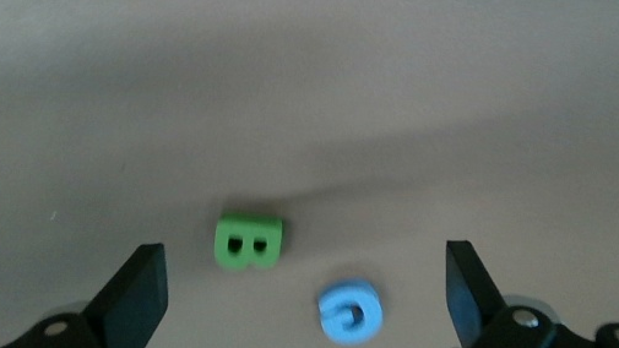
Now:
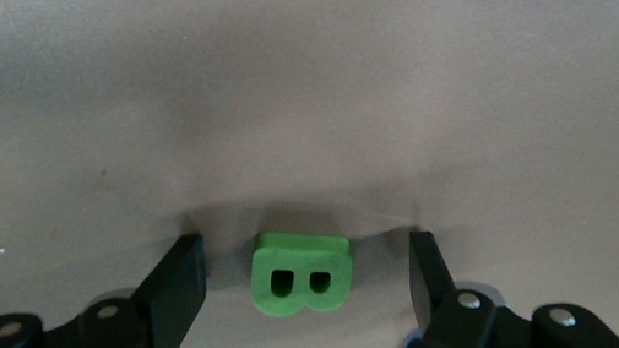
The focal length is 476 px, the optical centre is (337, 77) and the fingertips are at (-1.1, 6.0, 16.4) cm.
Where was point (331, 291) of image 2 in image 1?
[267, 254]
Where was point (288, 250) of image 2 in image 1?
[239, 223]
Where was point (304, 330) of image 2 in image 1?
[250, 281]
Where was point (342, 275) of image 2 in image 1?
[274, 242]
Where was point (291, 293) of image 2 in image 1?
[240, 253]
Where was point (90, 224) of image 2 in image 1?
[112, 201]
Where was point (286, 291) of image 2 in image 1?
[237, 251]
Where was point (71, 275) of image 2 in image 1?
[98, 236]
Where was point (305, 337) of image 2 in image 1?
[250, 285]
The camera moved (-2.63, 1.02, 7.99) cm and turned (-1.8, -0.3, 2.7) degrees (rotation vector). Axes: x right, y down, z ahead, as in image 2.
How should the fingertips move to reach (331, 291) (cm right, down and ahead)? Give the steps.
In image 1: (267, 254)
Lens distortion: small
With the camera's turn undone = (267, 254) rotated by (1.8, 0.3, -2.7) degrees = (278, 240)
Disparity in x = 278 - 331 = -53 px
Pixels from centre = 278 - 337 = -59 px
Depth = (focal length * move right - pixels from centre * move ahead) / disparity = (476 * (-2.63) - (-59) * 7.99) / (-53) = (-1251.88 - (-471.41)) / (-53) = -780.47 / (-53) = 14.7 cm
Right of the camera = (x - centre x) * depth / focal length = (331 - 337) * 14.7 / 476 = -0.2 cm
Down from the camera = (y - centre y) * depth / focal length = (291 - 77) * 14.7 / 476 = 6.6 cm
From the fingertips = (right, down, depth) - fingertips = (-0.2, 6.6, 14.7) - (-1.1, 6.0, 16.4) = (0.9, 0.6, -1.7) cm
Between the fingers? yes
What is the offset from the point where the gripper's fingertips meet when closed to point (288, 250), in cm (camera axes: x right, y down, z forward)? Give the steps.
In image 1: (239, 223)
Lens distortion: small
With the camera's turn undone = (239, 223) rotated by (1.8, 0.3, -2.7) degrees = (249, 211)
Disparity in x = 249 - 288 = -39 px
Pixels from centre = 249 - 337 = -88 px
Depth = (focal length * move right - pixels from centre * move ahead) / disparity = (476 * (-2.63) - (-88) * 7.99) / (-39) = (-1251.88 - (-703.12)) / (-39) = -548.76 / (-39) = 14.1 cm
Right of the camera = (x - centre x) * depth / focal length = (288 - 337) * 14.1 / 476 = -1.5 cm
Down from the camera = (y - centre y) * depth / focal length = (250 - 77) * 14.1 / 476 = 5.1 cm
From the fingertips = (right, down, depth) - fingertips = (-1.5, 5.1, 14.1) - (-1.1, 6.0, 16.4) = (-0.4, -0.9, -2.3) cm
Between the fingers? maybe
